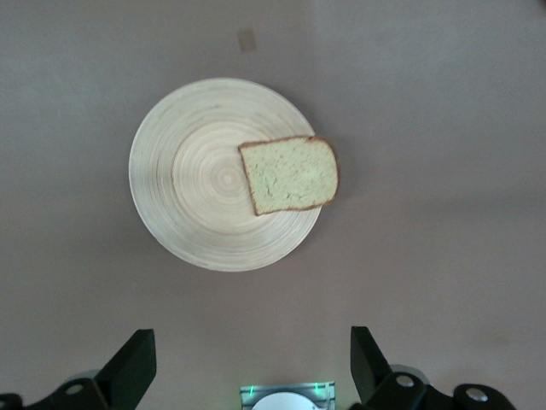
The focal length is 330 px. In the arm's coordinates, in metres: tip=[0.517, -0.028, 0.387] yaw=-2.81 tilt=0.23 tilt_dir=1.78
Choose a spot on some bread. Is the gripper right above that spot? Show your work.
Bread: pixel (290, 175)
Going straight down, the gripper lands at: (275, 176)
Gap right in the picture ≈ 0.023 m
Gap up in the picture ≈ 0.003 m
Picture right, in the arm's axes = (cos(yaw), sin(yaw)) = (cos(-2.81), sin(-2.81)) = (-0.946, -0.326)
Picture up, in the arm's axes = (-sin(yaw), cos(yaw)) = (0.326, -0.946)
Move = gap right × picture right + gap up × picture up = 0.023 × (-0.946, -0.326) + 0.003 × (0.326, -0.946) = (-0.021, -0.010) m
Target = tip + move = (0.517, -0.028) + (-0.021, -0.010) = (0.496, -0.038) m
Length of the move = √((-0.021)² + (-0.010)²) = 0.023 m
Lined up (within 0.02 m)? 0.023 ≥ 0.02, so no
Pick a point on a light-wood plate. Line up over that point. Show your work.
Light-wood plate: pixel (197, 179)
Going straight down, the gripper lands at: (275, 176)
Gap right in the picture ≈ -0.127 m
Gap up in the picture ≈ -0.011 m
Picture right, in the arm's axes = (cos(yaw), sin(yaw)) = (cos(-2.81), sin(-2.81)) = (-0.946, -0.326)
Picture up, in the arm's axes = (-sin(yaw), cos(yaw)) = (0.326, -0.946)
Move = gap right × picture right + gap up × picture up = -0.127 × (-0.946, -0.326) + (-0.011) × (0.326, -0.946) = (0.117, 0.052) m
Target = tip + move = (0.517, -0.028) + (0.117, 0.052) = (0.634, 0.024) m
Length of the move = √(0.117² + 0.052²) = 0.128 m
Already lined up (within 0.02 m)? 0.128 ≥ 0.02, so no
